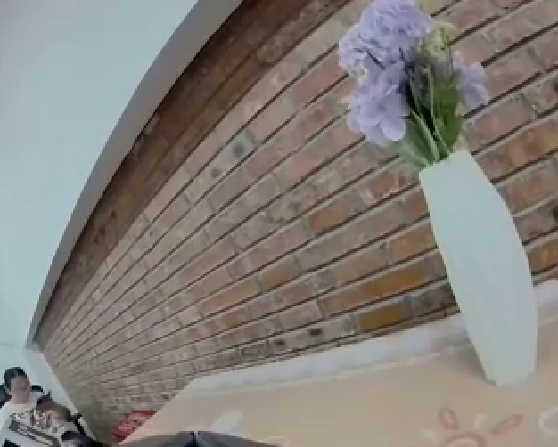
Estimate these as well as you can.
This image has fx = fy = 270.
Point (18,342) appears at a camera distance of 72 in.
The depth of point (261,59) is 23 in.
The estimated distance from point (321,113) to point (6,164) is 59 in.
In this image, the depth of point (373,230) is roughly 22 in.
